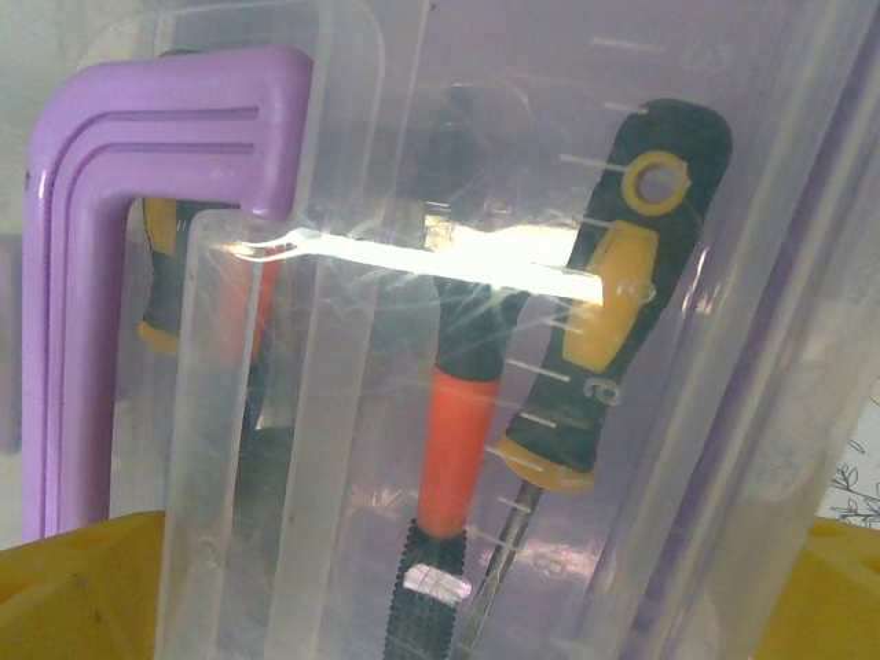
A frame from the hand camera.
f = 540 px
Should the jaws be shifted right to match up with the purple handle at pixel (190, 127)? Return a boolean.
False
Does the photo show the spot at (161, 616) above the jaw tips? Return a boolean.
False.
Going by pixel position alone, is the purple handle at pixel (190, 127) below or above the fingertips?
Above.
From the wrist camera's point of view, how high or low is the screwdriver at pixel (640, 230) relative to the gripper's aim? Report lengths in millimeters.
Up 53 millimetres.
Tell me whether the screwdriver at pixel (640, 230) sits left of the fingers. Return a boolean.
False
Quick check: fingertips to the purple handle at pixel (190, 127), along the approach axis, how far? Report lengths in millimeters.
Roughly 22 millimetres.
